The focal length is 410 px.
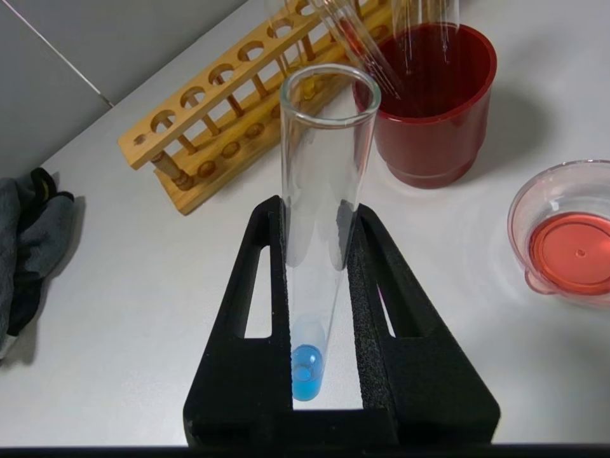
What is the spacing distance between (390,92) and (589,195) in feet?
0.49

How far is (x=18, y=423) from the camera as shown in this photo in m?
0.35

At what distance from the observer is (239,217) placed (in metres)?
0.36

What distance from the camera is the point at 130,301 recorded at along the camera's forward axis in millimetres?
363

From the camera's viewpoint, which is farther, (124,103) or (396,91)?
(124,103)

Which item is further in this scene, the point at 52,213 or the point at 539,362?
the point at 52,213

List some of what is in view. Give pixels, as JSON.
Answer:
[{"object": "blue tube", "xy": [323, 209]}]

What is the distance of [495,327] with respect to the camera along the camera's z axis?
26.8 centimetres

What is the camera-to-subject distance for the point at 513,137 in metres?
0.32

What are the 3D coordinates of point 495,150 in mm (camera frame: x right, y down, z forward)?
(144, -60, 318)

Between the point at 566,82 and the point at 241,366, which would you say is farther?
the point at 566,82

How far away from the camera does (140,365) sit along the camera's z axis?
33.4 centimetres

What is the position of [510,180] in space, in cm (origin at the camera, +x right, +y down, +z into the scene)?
(14.8, -3.5, 30.5)

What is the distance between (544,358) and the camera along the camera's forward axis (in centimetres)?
25.4

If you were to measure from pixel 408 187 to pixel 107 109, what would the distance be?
15.54 inches

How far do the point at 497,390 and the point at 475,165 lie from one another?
15.9 cm

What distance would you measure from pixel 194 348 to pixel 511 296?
234 millimetres

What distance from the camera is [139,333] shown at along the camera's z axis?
347 mm
